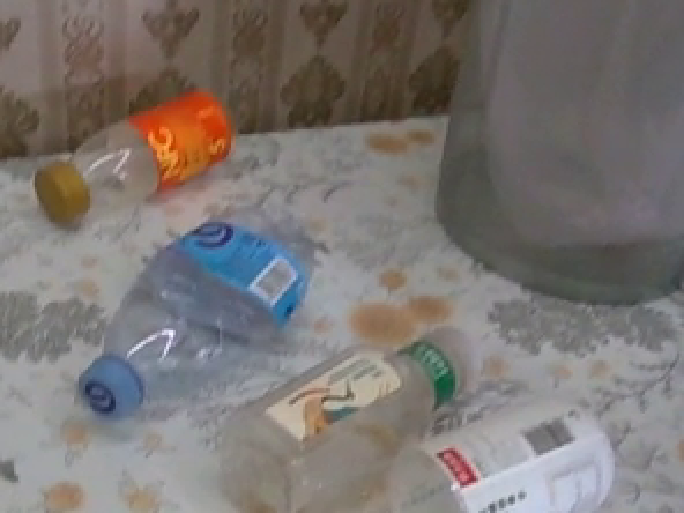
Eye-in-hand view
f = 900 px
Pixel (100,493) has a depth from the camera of 44.9cm.
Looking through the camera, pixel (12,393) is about 49.7cm away.
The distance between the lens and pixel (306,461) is 42.2cm.
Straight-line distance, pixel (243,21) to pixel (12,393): 39.1cm.
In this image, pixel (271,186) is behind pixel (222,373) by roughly 20.3cm.
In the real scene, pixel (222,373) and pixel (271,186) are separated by 23.8cm, point to point.
